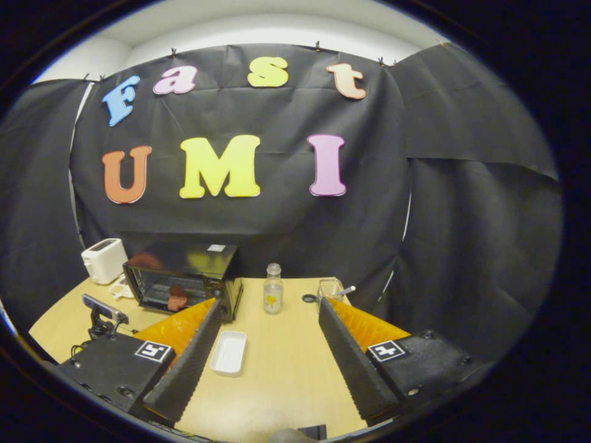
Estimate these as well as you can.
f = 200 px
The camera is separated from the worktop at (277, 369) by 34.2cm.
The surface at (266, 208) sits 80.2cm from the camera.
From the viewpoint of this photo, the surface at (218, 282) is 44.8cm away.
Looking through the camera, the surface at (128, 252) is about 72.3cm away.
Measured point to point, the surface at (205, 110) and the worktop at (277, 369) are 107.8cm apart.
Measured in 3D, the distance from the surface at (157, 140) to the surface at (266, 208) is 61.8cm.
